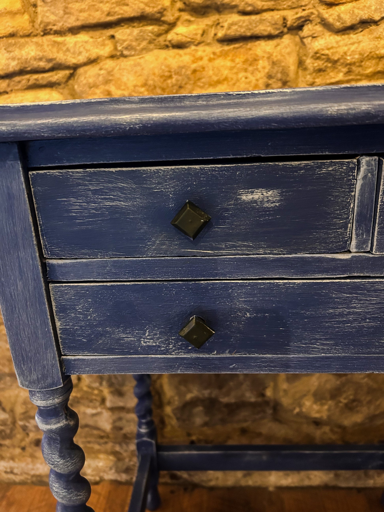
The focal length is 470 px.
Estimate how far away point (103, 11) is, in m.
0.734
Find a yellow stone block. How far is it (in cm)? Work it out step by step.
Location: (194, 70)
Opposite edges: (74, 82), (297, 59)
Span in the image = sqrt((297 - 74)^2 + (82 - 59)^2) = 224 px
Real span ≈ 35.8 cm
Distance = focal length * real span / span in the image = 470 * 35.8 / 224 = 75.1 cm
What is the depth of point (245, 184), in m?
0.450
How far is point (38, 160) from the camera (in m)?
0.457
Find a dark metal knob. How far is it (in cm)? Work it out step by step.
Location: (190, 219)
Opposite edges: (174, 226), (207, 213)
Span in the image = sqrt((207 - 174)^2 + (226 - 213)^2) = 35 px
Real span ≈ 3.4 cm
Distance = focal length * real span / span in the image = 470 * 3.4 / 35 = 45.7 cm
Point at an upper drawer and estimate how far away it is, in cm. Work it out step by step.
Location: (214, 190)
Opposite edges: (38, 213), (353, 205)
Span in the image = sqrt((353 - 38)^2 + (213 - 205)^2) = 315 px
Real span ≈ 31.0 cm
Distance = focal length * real span / span in the image = 470 * 31.0 / 315 = 46.3 cm
